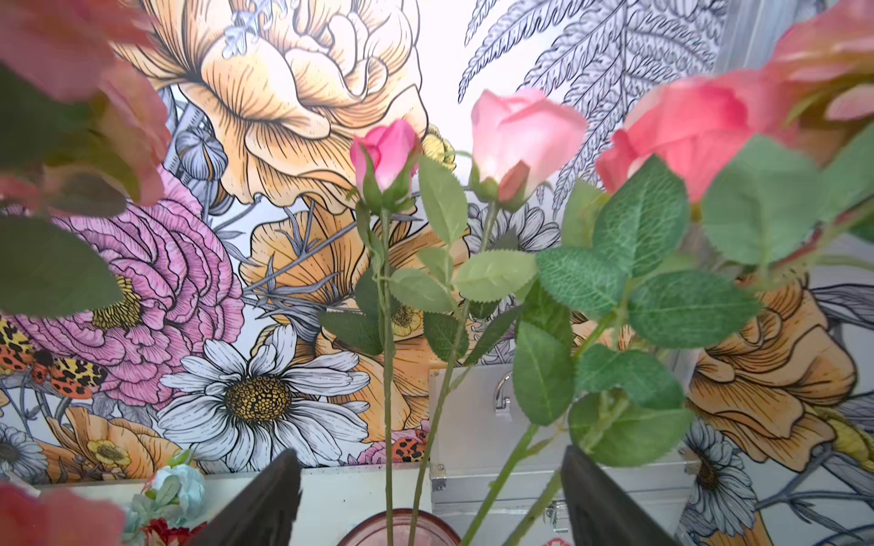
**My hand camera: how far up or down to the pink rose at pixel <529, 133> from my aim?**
83mm up

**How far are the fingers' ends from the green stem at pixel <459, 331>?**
100mm

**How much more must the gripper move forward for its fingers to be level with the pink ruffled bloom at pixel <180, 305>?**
278mm

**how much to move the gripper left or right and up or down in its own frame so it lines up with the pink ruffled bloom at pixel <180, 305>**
325mm left / 111mm down

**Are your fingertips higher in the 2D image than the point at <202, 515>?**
yes

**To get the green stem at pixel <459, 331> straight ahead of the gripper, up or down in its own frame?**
down

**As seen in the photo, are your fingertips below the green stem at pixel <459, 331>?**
yes

